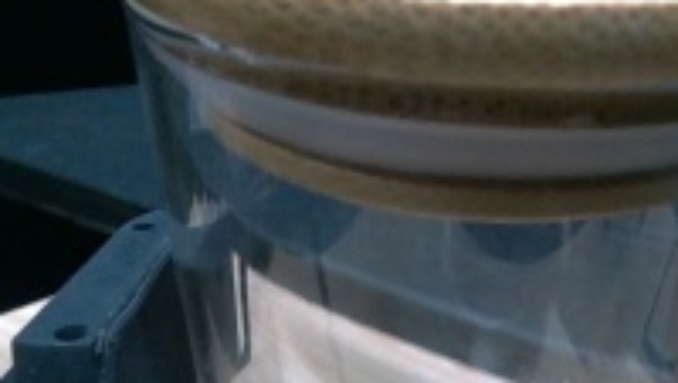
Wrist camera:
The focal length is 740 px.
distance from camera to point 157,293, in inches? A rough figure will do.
3 in

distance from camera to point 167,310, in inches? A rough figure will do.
3 in

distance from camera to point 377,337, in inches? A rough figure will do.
2 in

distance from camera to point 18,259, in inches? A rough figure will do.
53 in

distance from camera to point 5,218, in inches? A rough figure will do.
52 in

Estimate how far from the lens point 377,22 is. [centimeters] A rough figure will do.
4 cm

